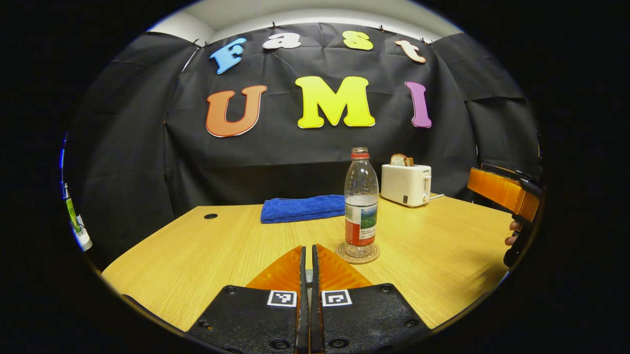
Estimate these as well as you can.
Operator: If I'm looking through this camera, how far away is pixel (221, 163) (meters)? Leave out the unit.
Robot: 0.613
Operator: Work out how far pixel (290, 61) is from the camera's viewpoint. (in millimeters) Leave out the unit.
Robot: 622
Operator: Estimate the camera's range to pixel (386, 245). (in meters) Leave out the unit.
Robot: 0.295
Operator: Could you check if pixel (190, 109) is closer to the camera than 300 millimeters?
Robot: No.
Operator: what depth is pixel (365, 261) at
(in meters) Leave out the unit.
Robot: 0.245
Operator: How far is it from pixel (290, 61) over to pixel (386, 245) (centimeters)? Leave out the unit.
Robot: 93.8
